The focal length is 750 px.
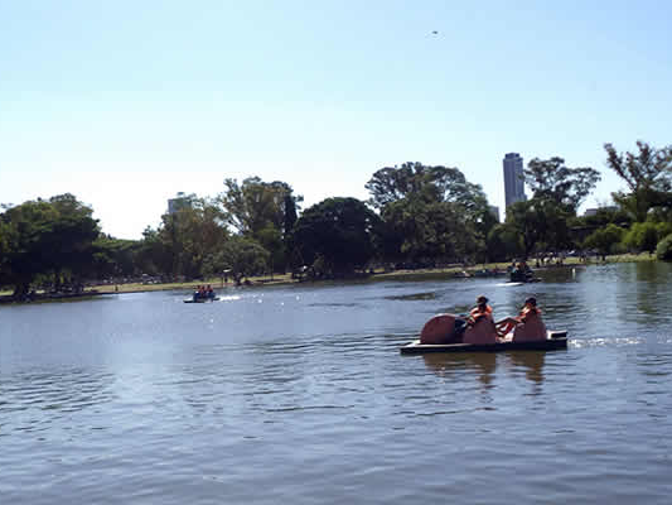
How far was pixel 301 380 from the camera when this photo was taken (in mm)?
18016

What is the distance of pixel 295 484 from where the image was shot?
31.1 ft

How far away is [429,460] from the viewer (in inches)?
400

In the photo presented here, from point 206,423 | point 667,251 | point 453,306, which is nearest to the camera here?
point 206,423

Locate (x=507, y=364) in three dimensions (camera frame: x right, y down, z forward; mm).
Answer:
(4114, 2680, 18013)

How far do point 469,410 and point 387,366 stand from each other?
607 centimetres

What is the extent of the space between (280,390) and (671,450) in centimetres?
893

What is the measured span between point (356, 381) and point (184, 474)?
7218 mm

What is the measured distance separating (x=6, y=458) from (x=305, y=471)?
17.7 ft

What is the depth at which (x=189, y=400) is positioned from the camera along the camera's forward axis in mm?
16316

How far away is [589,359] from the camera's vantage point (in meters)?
18.2

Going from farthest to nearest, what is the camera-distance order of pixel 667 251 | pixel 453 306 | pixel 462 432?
pixel 667 251
pixel 453 306
pixel 462 432

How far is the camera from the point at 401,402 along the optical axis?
47.2 ft

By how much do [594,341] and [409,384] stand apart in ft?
24.7

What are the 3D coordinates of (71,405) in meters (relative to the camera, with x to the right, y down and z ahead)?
(-5.99, 3.47, 16.73)

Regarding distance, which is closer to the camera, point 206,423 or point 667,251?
point 206,423

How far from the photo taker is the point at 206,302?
213 feet

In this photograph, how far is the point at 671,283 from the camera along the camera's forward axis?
4501cm

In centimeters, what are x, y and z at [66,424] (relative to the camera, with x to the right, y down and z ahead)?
(-530, 338, 1453)

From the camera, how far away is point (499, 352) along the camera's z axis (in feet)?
65.0

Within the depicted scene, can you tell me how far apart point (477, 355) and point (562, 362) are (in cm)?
253

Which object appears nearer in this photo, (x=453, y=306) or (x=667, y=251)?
(x=453, y=306)

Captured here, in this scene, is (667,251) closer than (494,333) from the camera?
No
